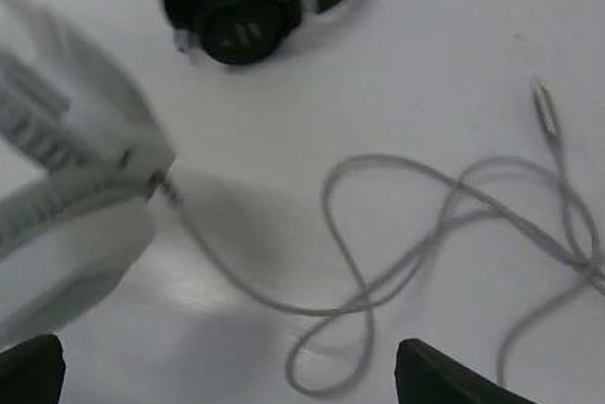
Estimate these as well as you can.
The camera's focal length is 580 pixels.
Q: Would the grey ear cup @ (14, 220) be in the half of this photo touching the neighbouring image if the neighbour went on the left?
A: Yes.
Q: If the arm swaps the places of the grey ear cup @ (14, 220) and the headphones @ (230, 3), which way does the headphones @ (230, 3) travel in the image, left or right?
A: Left.
